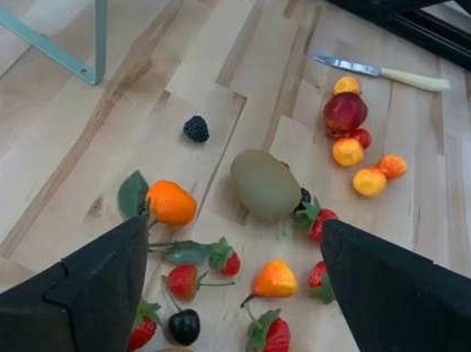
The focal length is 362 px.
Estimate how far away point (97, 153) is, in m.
0.33
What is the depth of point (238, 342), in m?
0.28
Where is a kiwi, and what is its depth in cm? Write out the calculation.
Location: (265, 184)
Edges: (236, 156), (291, 212)
Apparent size = sqrt((291 - 236)**2 + (212 - 156)**2) = 78 px
Actual size ~ 7.2 cm
Depth = focal length * actual size / apparent size = 362 * 7.2 / 78 = 33.4 cm
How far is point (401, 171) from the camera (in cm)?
39.3
